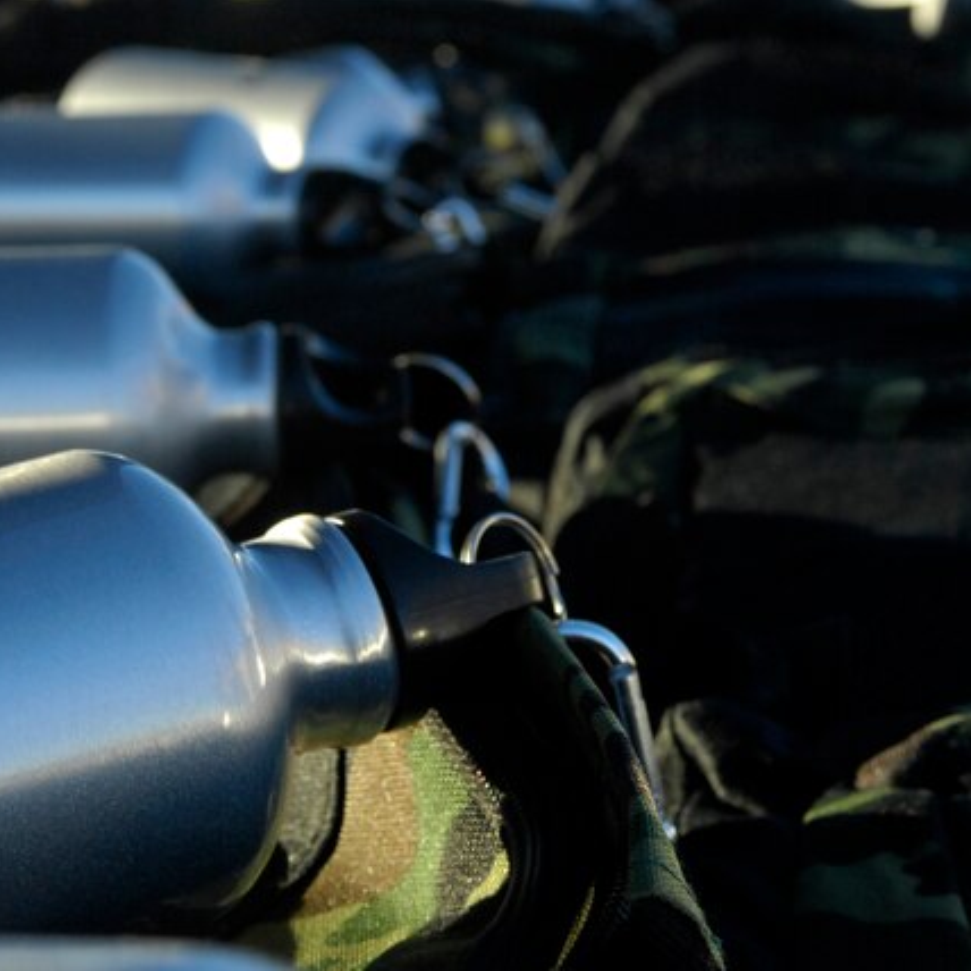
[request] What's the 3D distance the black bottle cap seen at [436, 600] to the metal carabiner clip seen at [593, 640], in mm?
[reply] 40
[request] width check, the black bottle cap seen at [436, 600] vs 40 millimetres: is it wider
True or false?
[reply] False
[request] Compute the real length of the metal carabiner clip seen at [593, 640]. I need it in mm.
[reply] 62
